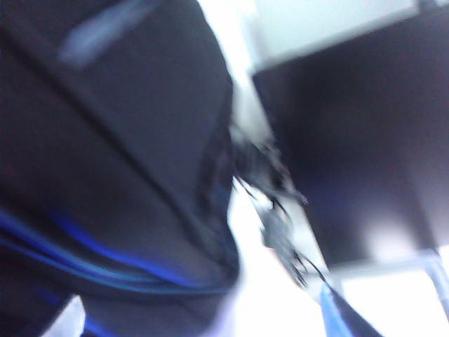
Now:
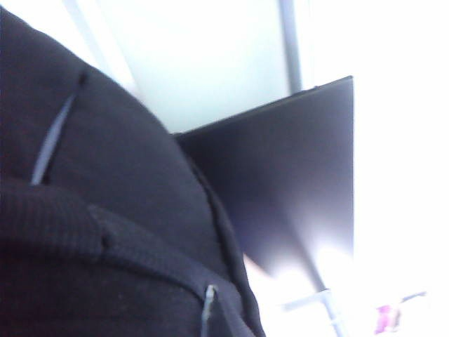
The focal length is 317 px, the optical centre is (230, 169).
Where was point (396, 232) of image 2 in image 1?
out of view
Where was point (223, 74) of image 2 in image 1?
[355, 20]
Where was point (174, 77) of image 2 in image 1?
[305, 23]
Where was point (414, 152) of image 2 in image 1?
out of view
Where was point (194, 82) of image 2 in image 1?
[324, 28]
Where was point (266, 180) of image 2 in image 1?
[392, 127]
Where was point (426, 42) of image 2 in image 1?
out of view
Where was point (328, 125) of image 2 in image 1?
out of view
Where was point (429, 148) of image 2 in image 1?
out of view
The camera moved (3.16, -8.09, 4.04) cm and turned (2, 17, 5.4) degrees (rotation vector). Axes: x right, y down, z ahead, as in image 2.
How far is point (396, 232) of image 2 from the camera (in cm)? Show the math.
Same point in image 1: out of view, so can't triangulate
Depth ≈ 94.5 cm
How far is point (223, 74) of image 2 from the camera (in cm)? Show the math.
Same point in image 1: (355, 20)
Lens distortion: small
Without the rotation = (355, 20) rotated by (-2, -17, -5.4) degrees = (241, 36)
Disparity in y = 36 - 74 = -38 px
Pixels from centre = 36 - 169 = -133 px
Depth = (focal length · move down - pixels from centre · move ahead) / disparity = (317 · (-8.09) - (-133) · 4.04) / (-38) = (-2564.53 - (-537.32)) / (-38) = -2027.21 / (-38) = 53.3 cm
